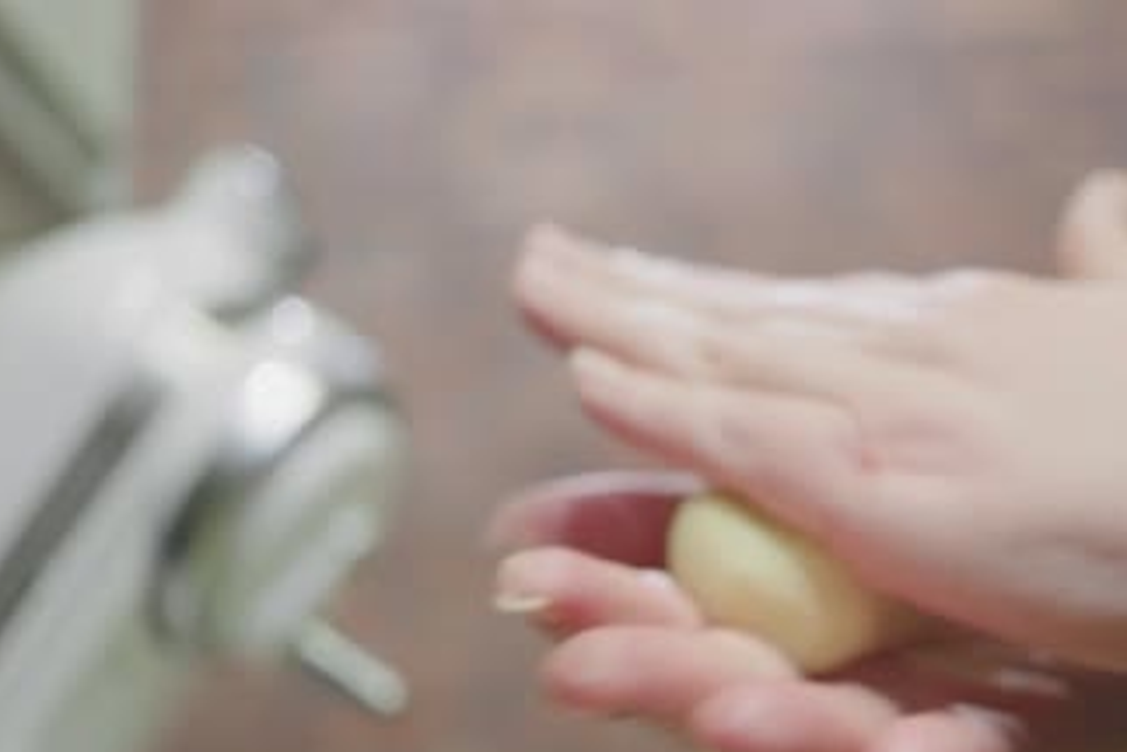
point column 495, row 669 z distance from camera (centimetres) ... 99.7
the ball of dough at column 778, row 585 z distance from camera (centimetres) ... 49.0
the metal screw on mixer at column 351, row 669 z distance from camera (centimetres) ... 72.5
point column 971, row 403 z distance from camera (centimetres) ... 46.4
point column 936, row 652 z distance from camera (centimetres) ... 50.1
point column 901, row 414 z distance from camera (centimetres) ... 47.1
